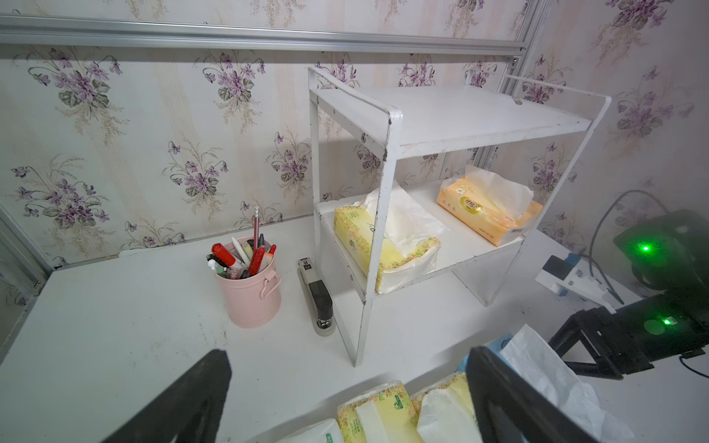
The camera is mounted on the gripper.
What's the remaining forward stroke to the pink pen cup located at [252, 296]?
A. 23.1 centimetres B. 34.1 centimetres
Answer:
A.
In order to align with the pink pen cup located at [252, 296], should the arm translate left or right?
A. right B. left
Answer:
B.
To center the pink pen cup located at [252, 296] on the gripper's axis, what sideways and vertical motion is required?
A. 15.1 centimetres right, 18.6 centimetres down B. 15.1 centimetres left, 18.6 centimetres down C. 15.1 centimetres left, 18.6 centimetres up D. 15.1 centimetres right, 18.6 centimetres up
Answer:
B.
